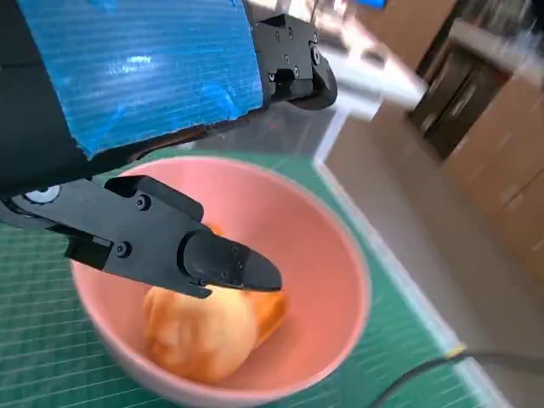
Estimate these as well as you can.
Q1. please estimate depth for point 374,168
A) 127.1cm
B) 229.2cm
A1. B

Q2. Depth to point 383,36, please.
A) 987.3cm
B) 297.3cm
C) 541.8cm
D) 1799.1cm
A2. B

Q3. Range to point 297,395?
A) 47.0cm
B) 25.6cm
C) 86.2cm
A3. B

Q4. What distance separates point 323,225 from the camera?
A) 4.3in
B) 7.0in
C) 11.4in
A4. C

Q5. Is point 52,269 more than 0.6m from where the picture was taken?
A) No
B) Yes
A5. A

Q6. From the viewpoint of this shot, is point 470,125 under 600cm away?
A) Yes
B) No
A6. A

